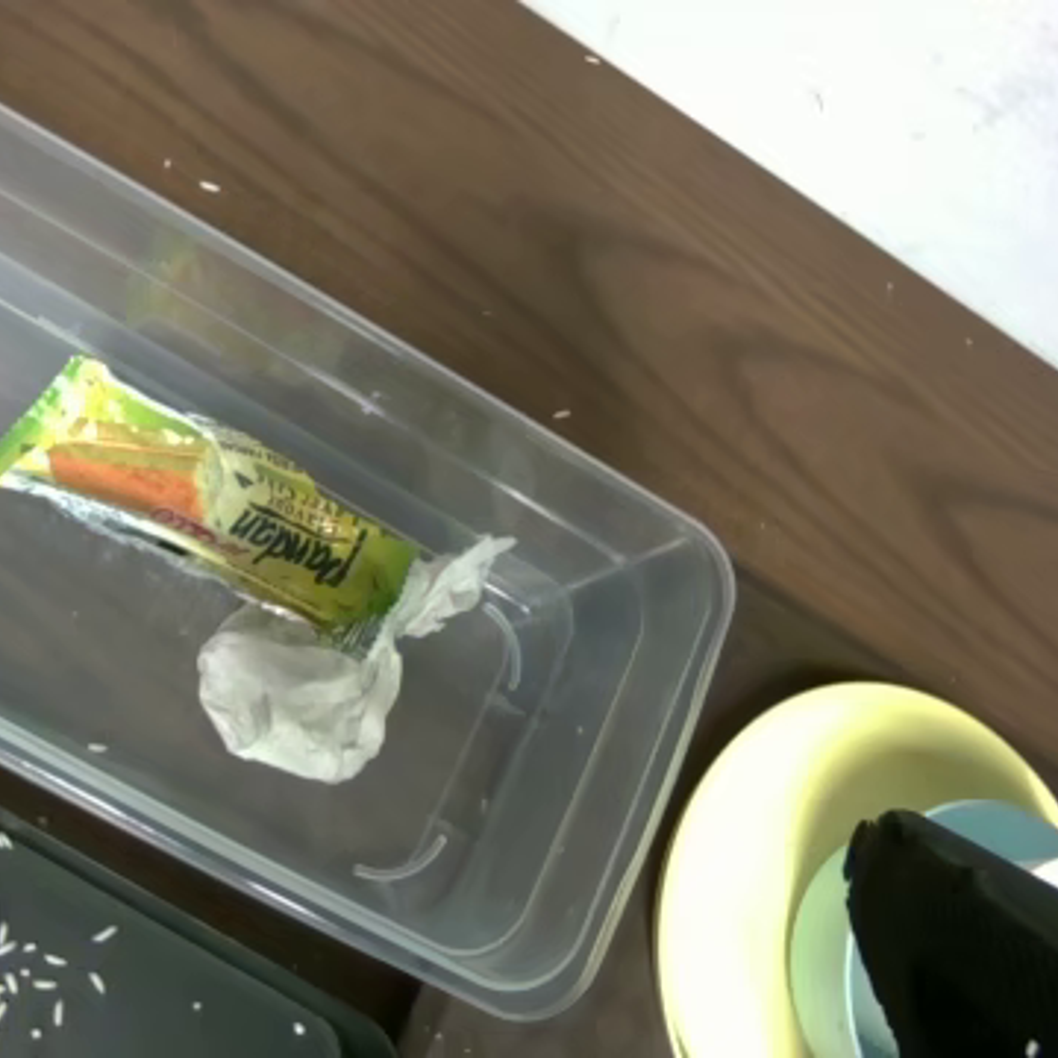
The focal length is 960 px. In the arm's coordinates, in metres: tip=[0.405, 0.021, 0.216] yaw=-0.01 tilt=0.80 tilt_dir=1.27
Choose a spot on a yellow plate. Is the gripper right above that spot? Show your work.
Yellow plate: at (856, 750)
Where the gripper would land: (240, 845)
Gap right in the picture ≈ 0.235 m
Gap up in the picture ≈ 0.033 m
Picture right, in the arm's axes = (cos(yaw), sin(yaw)) = (cos(-0.01), sin(-0.01)) = (1.000, -0.010)
Picture up, in the arm's axes = (-sin(yaw), cos(yaw)) = (0.010, 1.000)
Move = gap right × picture right + gap up × picture up = 0.235 × (1.000, -0.010) + 0.033 × (0.010, 1.000) = (0.235, 0.031) m
Goal = tip + move = (0.405, 0.021) + (0.235, 0.031) = (0.640, 0.052) m
Length of the move = √(0.235² + 0.031²) = 0.237 m
Lined up (within 0.02 m)? 0.237 ≥ 0.02, so no
